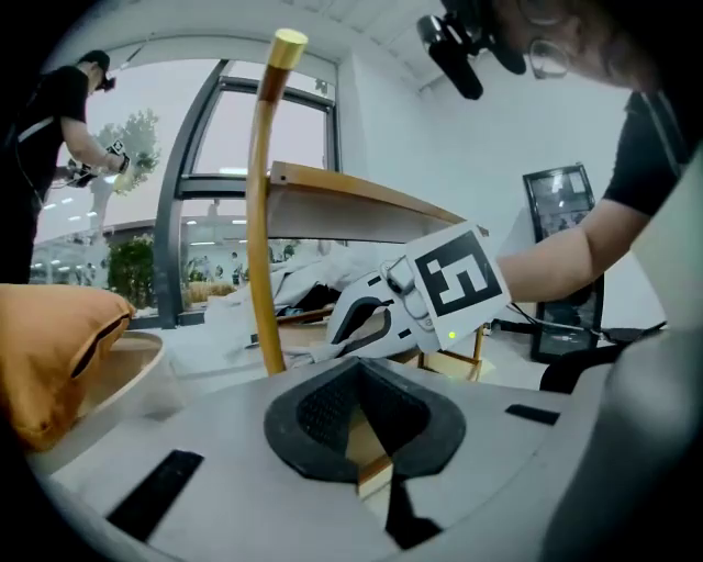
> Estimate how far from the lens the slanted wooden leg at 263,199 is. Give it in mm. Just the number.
124
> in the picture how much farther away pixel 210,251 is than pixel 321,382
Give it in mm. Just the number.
623
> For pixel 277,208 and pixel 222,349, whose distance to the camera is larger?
pixel 222,349
